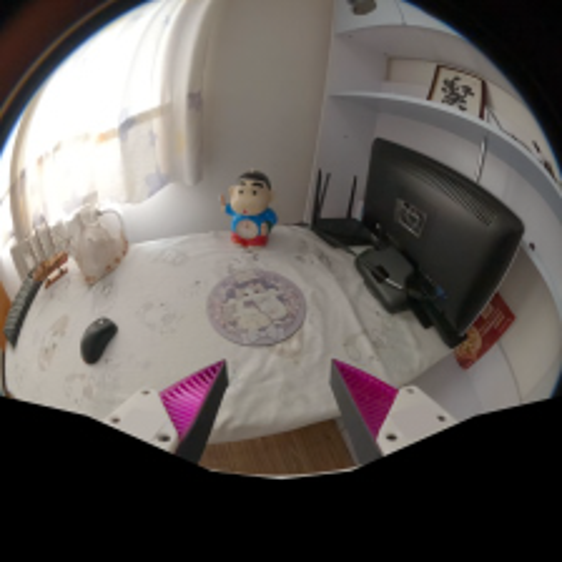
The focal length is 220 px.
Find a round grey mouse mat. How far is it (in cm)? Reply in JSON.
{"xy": [254, 307], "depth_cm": 48.8}
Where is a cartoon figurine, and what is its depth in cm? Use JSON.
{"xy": [252, 212], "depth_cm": 55.4}
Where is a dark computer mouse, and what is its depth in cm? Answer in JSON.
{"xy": [99, 337], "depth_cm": 32.8}
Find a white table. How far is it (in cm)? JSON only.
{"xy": [176, 314], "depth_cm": 44.4}
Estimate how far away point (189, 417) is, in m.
0.08
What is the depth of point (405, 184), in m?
0.43
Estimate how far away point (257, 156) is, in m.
0.77
